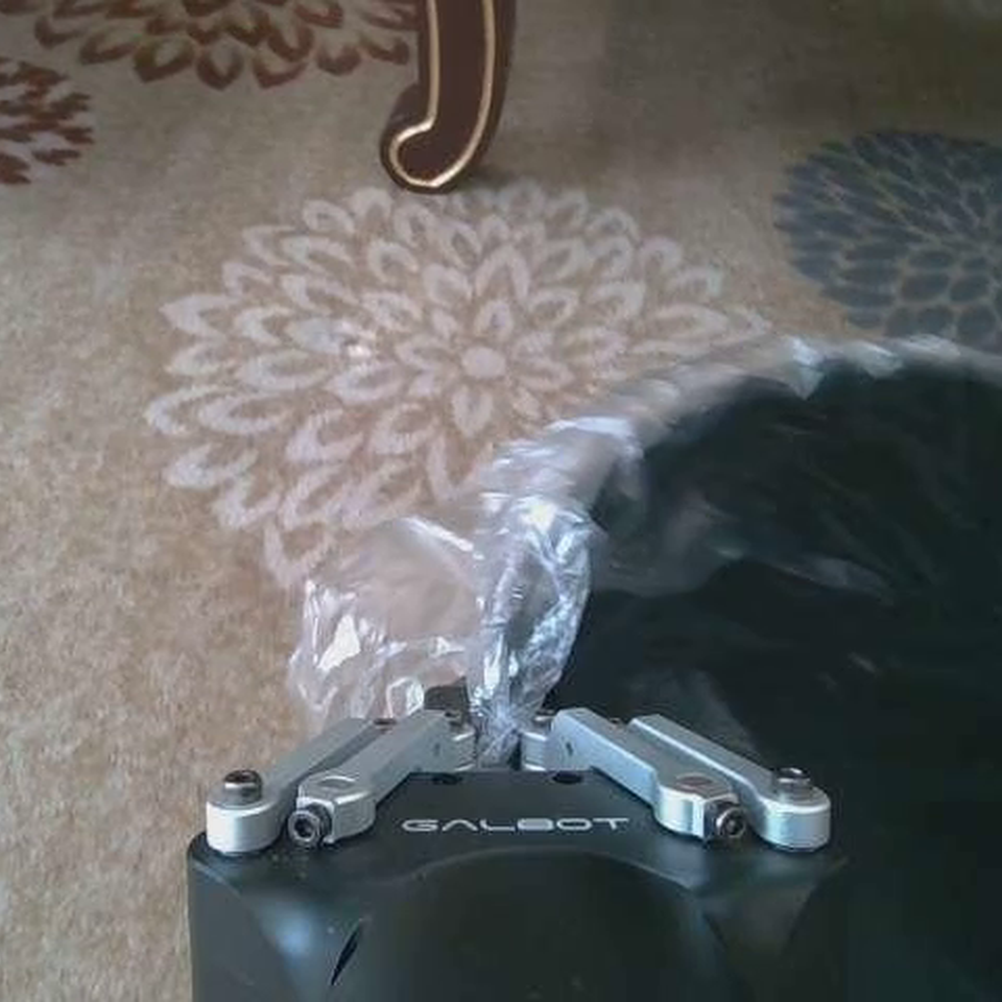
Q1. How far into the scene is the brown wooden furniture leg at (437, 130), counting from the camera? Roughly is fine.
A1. roughly 655 millimeters

